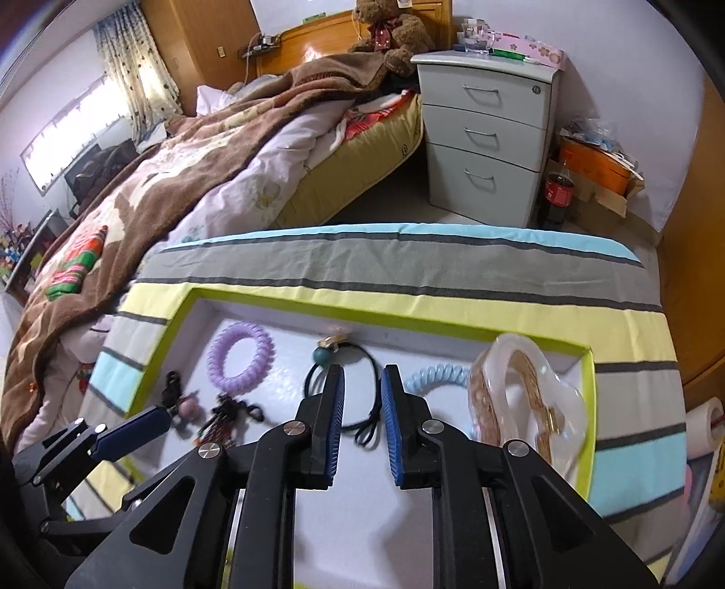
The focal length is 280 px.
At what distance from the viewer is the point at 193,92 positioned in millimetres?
1345

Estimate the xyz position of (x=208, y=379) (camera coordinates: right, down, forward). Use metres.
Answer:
(-0.112, 0.055, 0.179)

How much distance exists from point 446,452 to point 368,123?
0.81m

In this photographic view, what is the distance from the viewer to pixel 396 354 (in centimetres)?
16.4

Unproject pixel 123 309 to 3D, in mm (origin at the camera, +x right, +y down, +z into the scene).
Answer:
(-300, 7, 257)

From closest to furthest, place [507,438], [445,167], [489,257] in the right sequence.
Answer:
[507,438], [489,257], [445,167]

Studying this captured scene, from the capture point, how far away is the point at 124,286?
0.39 metres

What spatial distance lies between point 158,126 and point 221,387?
2.61 metres

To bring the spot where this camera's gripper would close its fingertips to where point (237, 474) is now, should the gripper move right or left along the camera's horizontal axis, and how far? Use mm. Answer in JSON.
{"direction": "left", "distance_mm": 37}

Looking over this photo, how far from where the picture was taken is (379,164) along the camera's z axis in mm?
724

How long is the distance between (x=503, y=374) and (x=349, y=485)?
97 mm

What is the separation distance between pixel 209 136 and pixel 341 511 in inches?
50.30

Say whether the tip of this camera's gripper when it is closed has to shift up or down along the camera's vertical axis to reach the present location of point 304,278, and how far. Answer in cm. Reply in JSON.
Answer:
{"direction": "up", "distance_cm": 5.7}

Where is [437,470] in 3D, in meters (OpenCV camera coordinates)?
(0.021, 0.046, 0.066)

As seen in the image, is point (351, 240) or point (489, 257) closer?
point (489, 257)

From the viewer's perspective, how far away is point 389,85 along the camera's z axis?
2.362ft

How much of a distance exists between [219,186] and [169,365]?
0.44m

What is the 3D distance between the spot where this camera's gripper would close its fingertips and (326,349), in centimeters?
4.1

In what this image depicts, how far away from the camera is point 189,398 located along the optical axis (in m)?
0.16

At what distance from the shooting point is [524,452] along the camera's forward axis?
6.3cm

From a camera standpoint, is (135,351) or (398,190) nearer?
(135,351)

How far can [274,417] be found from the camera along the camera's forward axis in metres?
0.15

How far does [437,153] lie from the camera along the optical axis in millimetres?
794

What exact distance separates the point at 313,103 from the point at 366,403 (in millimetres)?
738

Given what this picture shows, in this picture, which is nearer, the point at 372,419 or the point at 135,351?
the point at 372,419

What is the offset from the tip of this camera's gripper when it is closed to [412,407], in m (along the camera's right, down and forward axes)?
(0.017, 0.000, -0.037)

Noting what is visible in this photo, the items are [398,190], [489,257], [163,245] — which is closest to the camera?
[489,257]
